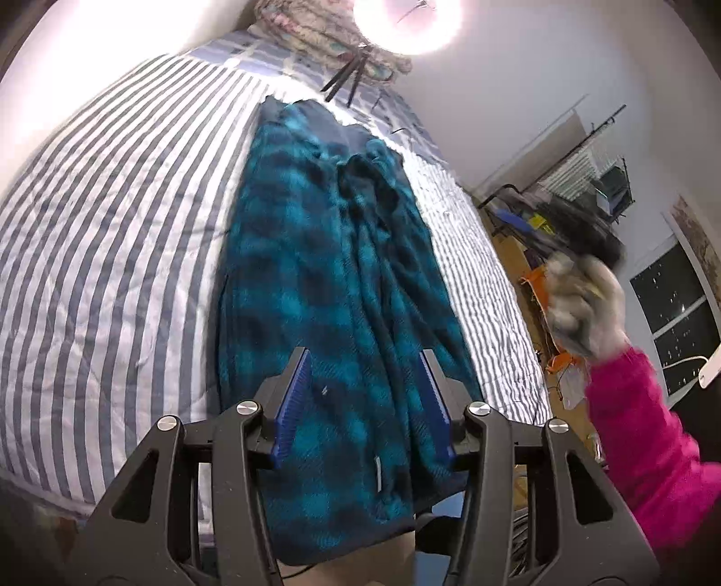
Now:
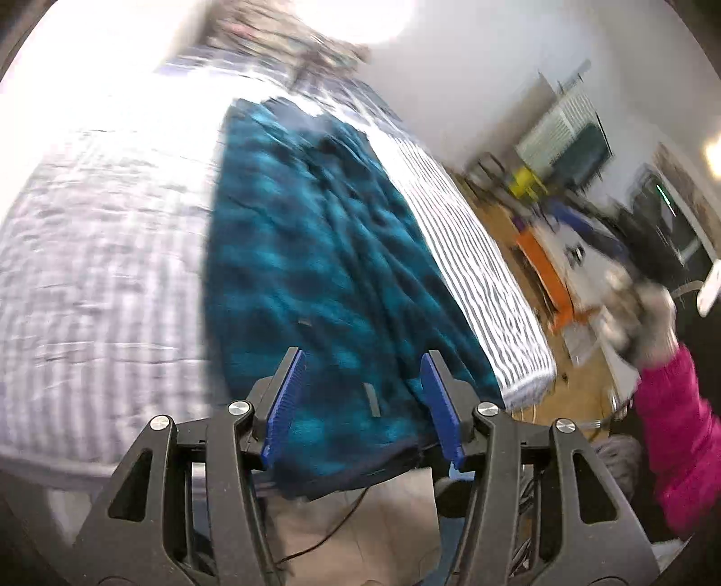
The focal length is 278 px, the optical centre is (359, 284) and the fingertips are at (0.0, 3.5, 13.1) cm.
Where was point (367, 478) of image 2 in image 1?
[360, 546]
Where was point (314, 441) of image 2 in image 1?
[318, 516]
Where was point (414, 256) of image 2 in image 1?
[434, 304]
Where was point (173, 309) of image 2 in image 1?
[175, 350]
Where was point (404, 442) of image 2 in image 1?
[402, 523]
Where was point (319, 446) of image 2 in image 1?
[323, 520]
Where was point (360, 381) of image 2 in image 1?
[369, 455]
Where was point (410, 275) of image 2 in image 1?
[427, 325]
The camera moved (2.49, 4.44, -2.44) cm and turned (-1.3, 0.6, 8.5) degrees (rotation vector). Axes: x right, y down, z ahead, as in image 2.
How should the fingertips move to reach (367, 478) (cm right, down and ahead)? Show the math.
Same point in image 1: (360, 546)
Lens distortion: too large to triangulate
Depth ≈ 16.5 cm
Right of the camera ≈ 0.5 cm
Down from the camera ≈ 14.1 cm
From the fingertips = (right, down, depth) − fingertips = (0.5, 14.1, 16.5) − (0.0, 3.5, 13.1) = (0.5, 10.6, 3.4) cm
Would the fingertips close on that exact spot? no
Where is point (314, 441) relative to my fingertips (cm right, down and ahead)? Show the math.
Same point in image 1: (318, 516)
Lens distortion: too large to triangulate
Depth ≈ 16.2 cm
Right of the camera ≈ -3.0 cm
Down from the camera ≈ 10.5 cm
From the fingertips = (right, down, depth) − fingertips = (-3.0, 10.5, 16.2) − (0.0, 3.5, 13.1) = (-3.0, 7.0, 3.1) cm
Would the fingertips close on that exact spot? no
